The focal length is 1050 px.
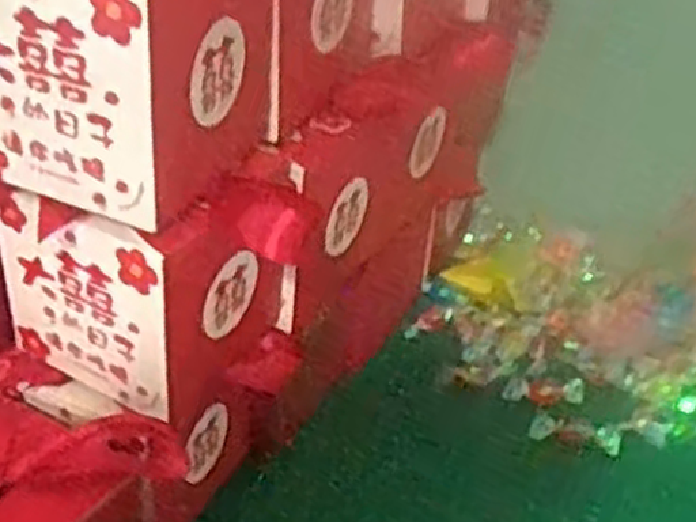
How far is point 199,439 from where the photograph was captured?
458mm

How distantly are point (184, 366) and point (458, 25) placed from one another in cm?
23.1

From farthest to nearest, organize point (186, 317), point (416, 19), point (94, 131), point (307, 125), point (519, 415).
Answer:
1. point (519, 415)
2. point (416, 19)
3. point (307, 125)
4. point (186, 317)
5. point (94, 131)

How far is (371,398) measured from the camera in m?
0.549

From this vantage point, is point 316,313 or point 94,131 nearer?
point 94,131

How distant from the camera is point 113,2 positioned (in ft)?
1.019

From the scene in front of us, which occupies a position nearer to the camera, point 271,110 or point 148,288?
point 148,288

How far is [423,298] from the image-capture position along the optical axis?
62.9cm

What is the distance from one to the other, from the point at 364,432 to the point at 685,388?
17.4 cm

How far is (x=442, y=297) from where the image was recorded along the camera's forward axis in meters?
0.631

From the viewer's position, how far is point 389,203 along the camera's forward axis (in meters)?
0.520

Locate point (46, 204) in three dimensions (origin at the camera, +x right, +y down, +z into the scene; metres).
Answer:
(-0.105, -0.020, 0.364)

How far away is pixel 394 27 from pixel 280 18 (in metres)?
0.092

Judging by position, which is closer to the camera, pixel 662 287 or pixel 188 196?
pixel 188 196

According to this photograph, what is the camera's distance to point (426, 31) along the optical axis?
1.634 feet

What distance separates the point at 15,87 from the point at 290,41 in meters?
0.108

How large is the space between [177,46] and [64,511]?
180mm

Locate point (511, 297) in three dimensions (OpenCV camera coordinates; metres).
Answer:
(0.095, 0.021, 0.617)

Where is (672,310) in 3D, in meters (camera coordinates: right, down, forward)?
(0.178, 0.028, 0.589)

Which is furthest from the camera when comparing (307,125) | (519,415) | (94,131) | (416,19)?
(519,415)

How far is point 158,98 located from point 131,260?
0.064 metres

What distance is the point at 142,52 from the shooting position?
1.039ft

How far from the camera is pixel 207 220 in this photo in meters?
0.377
